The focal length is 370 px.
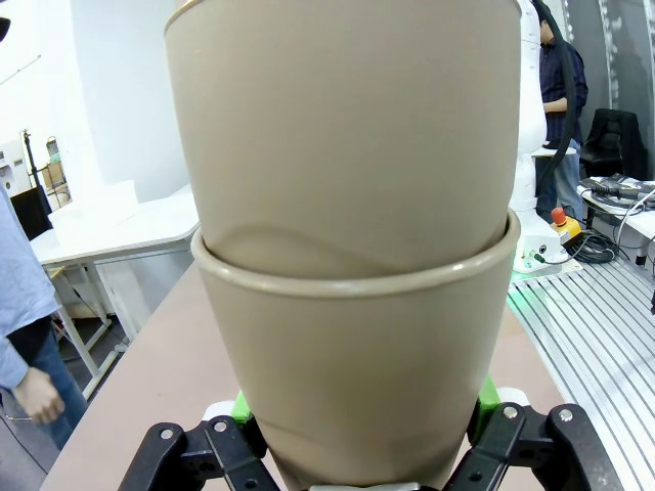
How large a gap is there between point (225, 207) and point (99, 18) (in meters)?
2.40

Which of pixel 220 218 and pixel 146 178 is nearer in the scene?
pixel 220 218

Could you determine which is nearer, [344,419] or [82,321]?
[344,419]

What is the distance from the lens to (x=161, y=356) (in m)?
0.52

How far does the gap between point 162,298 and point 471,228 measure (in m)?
2.25

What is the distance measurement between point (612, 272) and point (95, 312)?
2.94 metres

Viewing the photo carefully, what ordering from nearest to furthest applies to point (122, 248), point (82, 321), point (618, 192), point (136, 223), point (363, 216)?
point (363, 216)
point (618, 192)
point (122, 248)
point (136, 223)
point (82, 321)

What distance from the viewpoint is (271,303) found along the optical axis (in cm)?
6.7

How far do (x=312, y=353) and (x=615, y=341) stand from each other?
2.402 feet

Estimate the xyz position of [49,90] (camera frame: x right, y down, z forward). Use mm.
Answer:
(-1510, -877, 1468)

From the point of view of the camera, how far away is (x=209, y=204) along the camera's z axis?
0.07 m

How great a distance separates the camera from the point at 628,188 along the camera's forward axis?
2.872 ft

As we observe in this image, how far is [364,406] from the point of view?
0.08 meters

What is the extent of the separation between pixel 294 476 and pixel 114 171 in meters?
2.13

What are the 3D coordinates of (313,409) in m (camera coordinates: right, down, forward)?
(-0.003, 0.035, 0.079)

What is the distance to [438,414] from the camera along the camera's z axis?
0.269 feet

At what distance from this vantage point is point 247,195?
6.4 centimetres

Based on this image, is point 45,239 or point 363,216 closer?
point 363,216

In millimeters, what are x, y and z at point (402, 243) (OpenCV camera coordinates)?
(13, -1, 63)

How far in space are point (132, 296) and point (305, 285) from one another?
2206 millimetres

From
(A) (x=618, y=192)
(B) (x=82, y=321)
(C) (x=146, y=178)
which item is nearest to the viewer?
(A) (x=618, y=192)

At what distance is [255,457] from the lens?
82mm

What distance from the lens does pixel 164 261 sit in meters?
1.96
